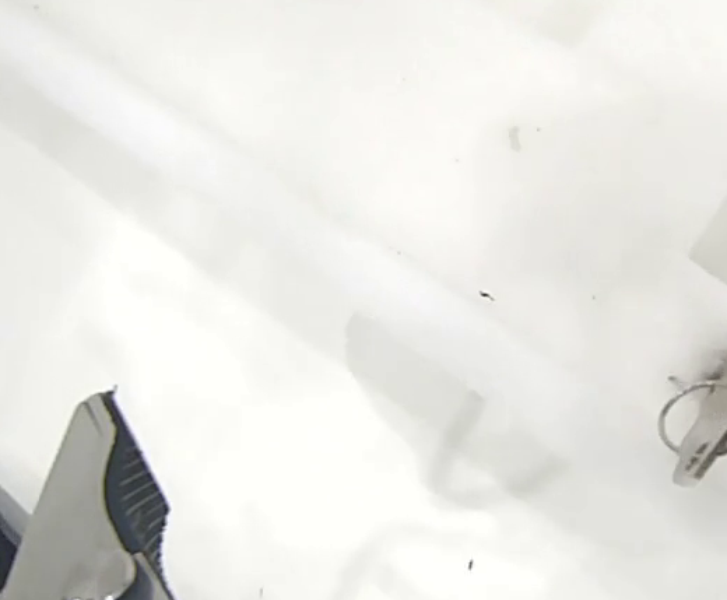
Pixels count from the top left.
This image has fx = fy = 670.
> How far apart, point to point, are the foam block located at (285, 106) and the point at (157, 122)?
4.0 cm.
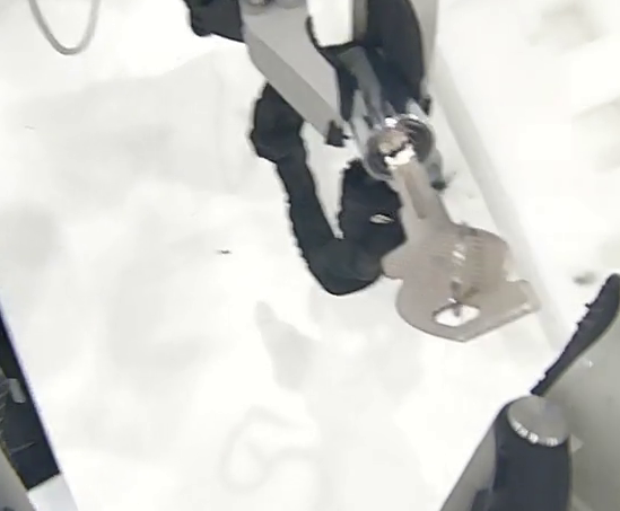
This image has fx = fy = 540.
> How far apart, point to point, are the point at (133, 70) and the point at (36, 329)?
25.1 cm.
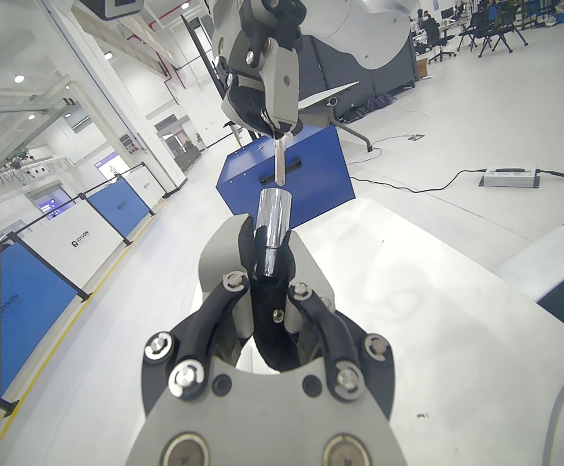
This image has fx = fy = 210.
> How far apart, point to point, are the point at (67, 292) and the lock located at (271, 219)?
364.4 cm.
